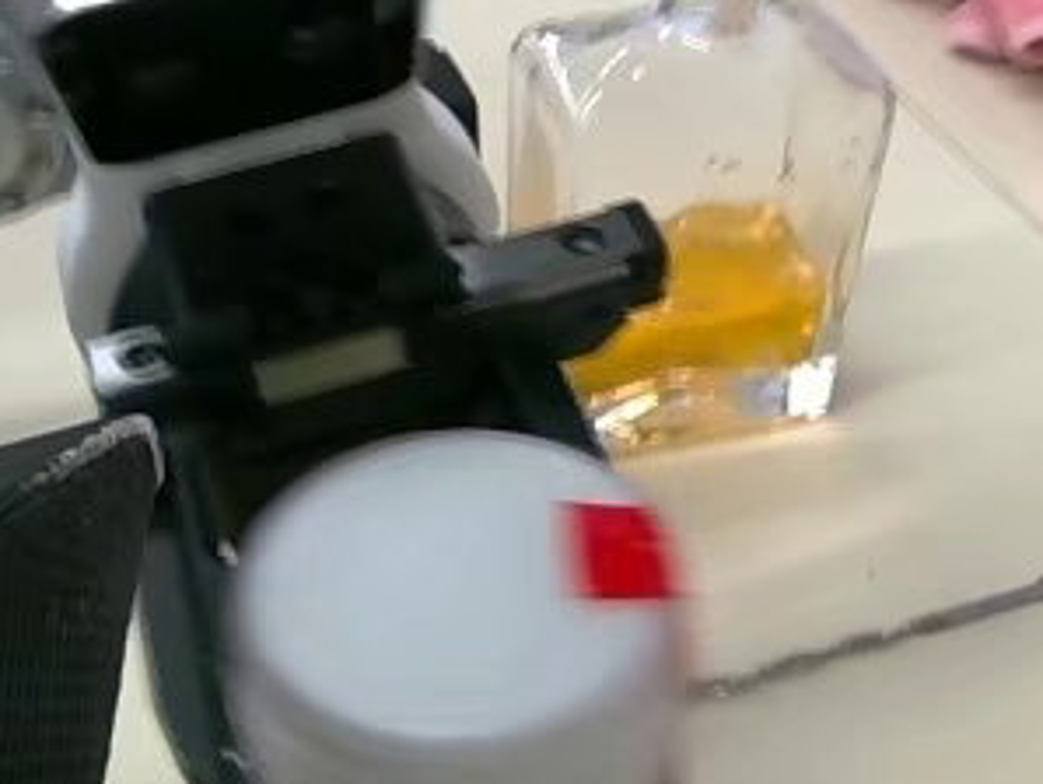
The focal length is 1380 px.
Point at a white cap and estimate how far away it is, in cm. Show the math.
Location: (456, 694)
Endpoints: (235, 680), (676, 664)
Size in the image = √((676 − 235)² + (680 − 664)²) = 441 px
Actual size ≈ 3.6 cm
Depth = focal length × actual size / size in the image = 1380 × 3.6 / 441 = 11.3 cm
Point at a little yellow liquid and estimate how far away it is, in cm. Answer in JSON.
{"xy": [705, 362], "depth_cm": 38.0}
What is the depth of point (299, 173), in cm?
17.2
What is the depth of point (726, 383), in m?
0.39
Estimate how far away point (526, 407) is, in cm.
17.3
